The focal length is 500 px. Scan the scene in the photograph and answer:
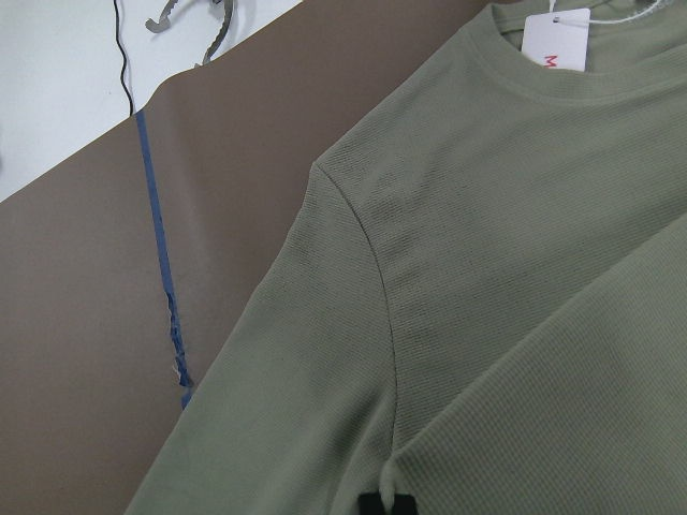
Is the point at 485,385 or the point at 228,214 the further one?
the point at 228,214

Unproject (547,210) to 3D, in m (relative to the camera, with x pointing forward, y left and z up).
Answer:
(0.304, -0.124, 0.028)

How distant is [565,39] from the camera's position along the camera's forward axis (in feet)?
1.071

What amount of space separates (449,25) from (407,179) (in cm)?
12.4

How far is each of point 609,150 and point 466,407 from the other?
20.7 centimetres

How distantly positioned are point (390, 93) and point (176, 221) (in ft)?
0.695

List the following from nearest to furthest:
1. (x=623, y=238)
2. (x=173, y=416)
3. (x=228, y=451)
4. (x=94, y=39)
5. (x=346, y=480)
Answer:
1. (x=623, y=238)
2. (x=346, y=480)
3. (x=228, y=451)
4. (x=173, y=416)
5. (x=94, y=39)

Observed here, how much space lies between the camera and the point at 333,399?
332 millimetres

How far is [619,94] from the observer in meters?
0.303

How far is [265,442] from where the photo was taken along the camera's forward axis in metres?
0.345

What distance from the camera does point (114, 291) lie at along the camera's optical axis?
17.49 inches

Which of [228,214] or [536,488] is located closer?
[536,488]

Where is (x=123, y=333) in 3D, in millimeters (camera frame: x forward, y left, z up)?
(427, 190, -67)

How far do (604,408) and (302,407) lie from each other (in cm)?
20.1

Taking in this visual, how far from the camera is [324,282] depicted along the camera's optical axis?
35.8 centimetres

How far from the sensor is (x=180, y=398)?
1.263 ft

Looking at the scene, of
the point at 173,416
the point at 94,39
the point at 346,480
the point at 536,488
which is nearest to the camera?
the point at 536,488

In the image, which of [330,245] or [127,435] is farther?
[127,435]

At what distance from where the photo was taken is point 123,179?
478 millimetres

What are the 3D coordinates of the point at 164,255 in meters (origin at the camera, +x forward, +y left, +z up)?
(0.429, 0.156, 0.000)

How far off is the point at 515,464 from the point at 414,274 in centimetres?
16.8

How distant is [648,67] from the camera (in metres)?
0.300

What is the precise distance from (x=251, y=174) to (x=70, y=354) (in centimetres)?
23.4
